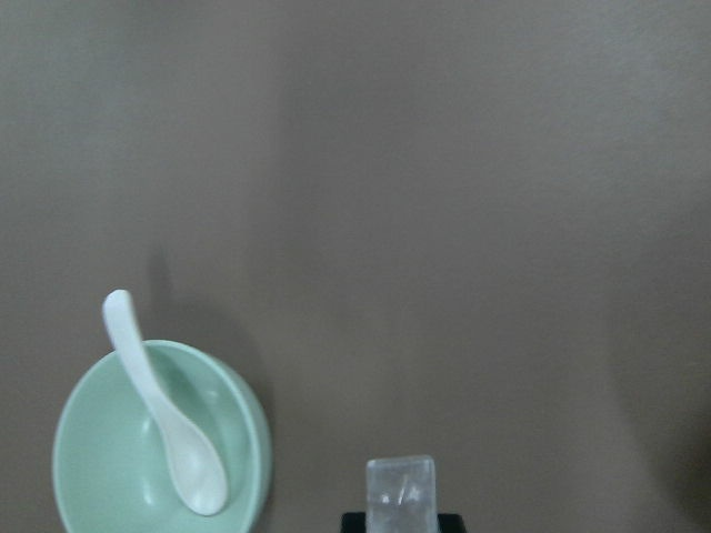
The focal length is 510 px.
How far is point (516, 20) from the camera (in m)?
0.322
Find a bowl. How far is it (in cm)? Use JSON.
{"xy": [101, 445], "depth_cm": 31.6}
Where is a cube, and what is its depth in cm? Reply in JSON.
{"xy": [400, 489], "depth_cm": 14.3}
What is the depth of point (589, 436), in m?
0.273
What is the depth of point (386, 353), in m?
0.311
